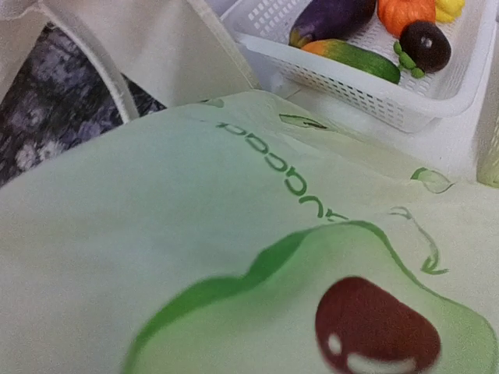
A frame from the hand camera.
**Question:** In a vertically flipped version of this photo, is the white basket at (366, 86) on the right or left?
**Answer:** Right

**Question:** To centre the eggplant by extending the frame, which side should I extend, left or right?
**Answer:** Right

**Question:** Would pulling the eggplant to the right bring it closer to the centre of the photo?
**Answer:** No

